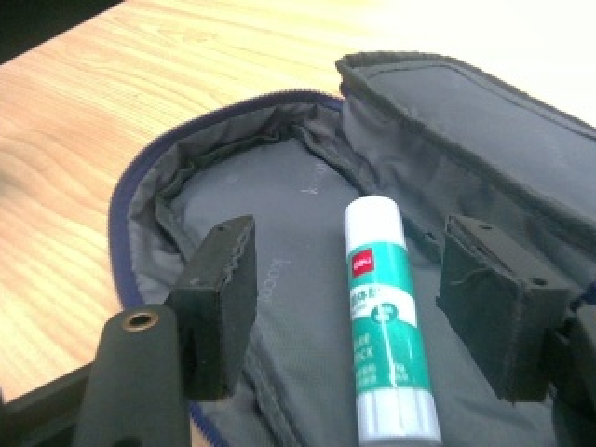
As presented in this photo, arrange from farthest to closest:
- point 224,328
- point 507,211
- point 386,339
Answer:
point 507,211 → point 386,339 → point 224,328

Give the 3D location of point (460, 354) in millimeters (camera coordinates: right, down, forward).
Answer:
(62, 50, 150)

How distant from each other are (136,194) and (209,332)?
0.14m

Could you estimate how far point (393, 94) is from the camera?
0.21 m

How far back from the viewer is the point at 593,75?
0.837 ft

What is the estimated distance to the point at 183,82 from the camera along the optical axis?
12.85 inches

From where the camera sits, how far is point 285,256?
19.2cm

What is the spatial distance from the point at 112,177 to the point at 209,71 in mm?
126

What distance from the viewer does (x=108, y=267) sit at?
215 mm

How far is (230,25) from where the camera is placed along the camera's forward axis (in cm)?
38.3

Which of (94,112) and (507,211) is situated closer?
(507,211)

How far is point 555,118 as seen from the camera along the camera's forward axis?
214 millimetres

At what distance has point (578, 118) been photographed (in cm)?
21.8

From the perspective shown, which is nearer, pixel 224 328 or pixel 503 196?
pixel 224 328

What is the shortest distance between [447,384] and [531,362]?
0.08m

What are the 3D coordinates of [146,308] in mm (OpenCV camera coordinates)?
(-26, 14, 70)

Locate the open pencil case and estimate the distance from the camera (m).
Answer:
(518,177), 0.152 m

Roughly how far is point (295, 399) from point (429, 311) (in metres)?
0.06

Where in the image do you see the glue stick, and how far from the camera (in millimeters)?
[382, 315], 142 millimeters
